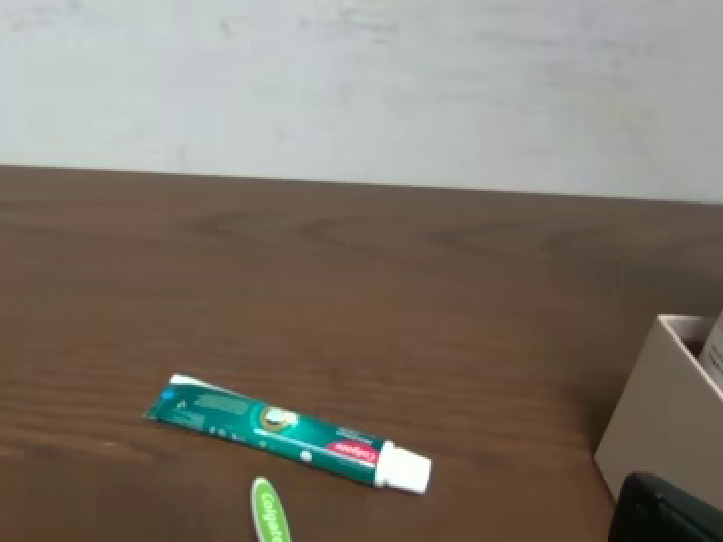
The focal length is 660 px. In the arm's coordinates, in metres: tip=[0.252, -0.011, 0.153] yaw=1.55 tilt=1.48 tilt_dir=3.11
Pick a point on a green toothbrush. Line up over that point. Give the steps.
Green toothbrush: pixel (266, 502)
Going straight down, the gripper lands: below the picture
Gap right in the picture ≈ 0.006 m
Gap up in the picture ≈ 0.127 m
Picture right, in the arm's axes = (cos(yaw), sin(yaw)) = (cos(1.55), sin(1.55)) = (0.021, 1.000)
Picture up, in the arm's axes = (-sin(yaw), cos(yaw)) = (-1.000, 0.021)
Move = gap right × picture right + gap up × picture up = 0.006 × (0.021, 1.000) + 0.127 × (-1.000, 0.021) = (-0.127, 0.009) m
Target = tip + move = (0.252, -0.011) + (-0.127, 0.009) = (0.125, -0.002) m
Length of the move = √((-0.127)² + 0.009²) = 0.127 m
Already lined up (within 0.02 m)? 0.127 ≥ 0.02, so no
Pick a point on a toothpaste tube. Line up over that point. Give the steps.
Toothpaste tube: pixel (198, 408)
Going straight down, the gripper lands: below the picture
Gap right in the picture ≈ -0.030 m
Gap up in the picture ≈ 0.188 m
Picture right, in the arm's axes = (cos(yaw), sin(yaw)) = (cos(1.55), sin(1.55)) = (0.021, 1.000)
Picture up, in the arm's axes = (-sin(yaw), cos(yaw)) = (-1.000, 0.021)
Move = gap right × picture right + gap up × picture up = -0.030 × (0.021, 1.000) + 0.188 × (-1.000, 0.021) = (-0.189, -0.026) m
Target = tip + move = (0.252, -0.011) + (-0.189, -0.026) = (0.063, -0.037) m
Length of the move = √((-0.189)² + (-0.026)²) = 0.191 m
Already lined up (within 0.02 m)? 0.191 ≥ 0.02, so no
